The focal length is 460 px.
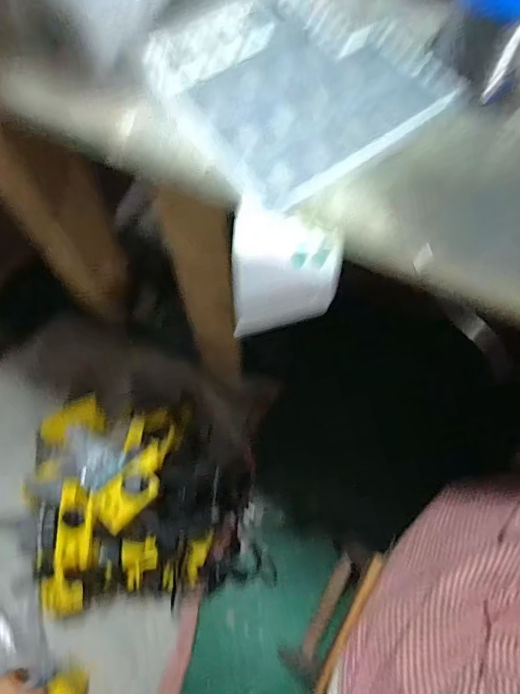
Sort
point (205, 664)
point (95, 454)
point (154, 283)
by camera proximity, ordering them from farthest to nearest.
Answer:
1. point (154, 283)
2. point (205, 664)
3. point (95, 454)

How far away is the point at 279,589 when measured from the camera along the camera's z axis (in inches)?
36.50

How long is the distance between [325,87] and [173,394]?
0.772m

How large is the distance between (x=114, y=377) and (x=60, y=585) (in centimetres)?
46.2

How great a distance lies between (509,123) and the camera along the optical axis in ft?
1.141

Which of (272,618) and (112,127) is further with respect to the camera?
(272,618)

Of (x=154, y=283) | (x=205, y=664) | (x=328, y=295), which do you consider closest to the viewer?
(x=328, y=295)

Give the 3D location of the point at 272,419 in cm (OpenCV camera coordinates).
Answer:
(2.5, 16.4, 103.0)

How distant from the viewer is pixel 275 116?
1.130 ft

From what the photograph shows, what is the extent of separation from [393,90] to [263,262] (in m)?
0.161

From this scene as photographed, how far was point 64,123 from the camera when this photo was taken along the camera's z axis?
342 millimetres

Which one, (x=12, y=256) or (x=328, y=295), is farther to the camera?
(x=12, y=256)

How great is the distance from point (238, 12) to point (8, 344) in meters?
0.936

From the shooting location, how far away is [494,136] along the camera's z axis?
347mm

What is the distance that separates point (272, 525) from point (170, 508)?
0.228 m

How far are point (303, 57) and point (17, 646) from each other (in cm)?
96.4

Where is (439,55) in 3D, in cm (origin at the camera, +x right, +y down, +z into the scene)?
(12.8, -20.7, 35.4)

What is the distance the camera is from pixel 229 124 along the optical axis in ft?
1.118

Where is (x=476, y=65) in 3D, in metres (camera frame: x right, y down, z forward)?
(0.149, -0.193, 0.344)

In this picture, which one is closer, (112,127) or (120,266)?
(112,127)

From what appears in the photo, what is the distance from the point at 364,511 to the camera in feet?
3.163

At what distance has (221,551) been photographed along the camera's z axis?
939 millimetres

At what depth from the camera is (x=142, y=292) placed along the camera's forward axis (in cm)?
105.7
